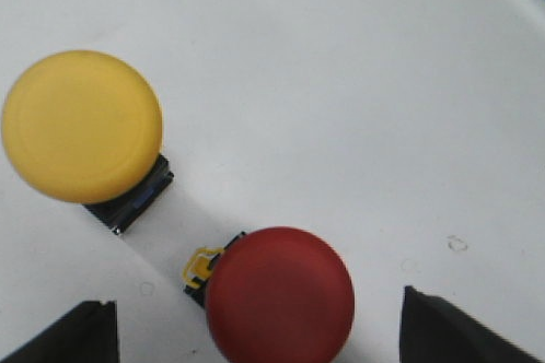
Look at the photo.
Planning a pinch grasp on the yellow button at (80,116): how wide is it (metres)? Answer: 0.038 metres
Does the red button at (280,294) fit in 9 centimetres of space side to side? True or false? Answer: true
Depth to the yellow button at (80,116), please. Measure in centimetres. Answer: 13.3 centimetres
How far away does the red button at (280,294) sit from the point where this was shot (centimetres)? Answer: 13.6 centimetres
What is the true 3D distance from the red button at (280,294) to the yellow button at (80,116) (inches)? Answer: 2.6 inches
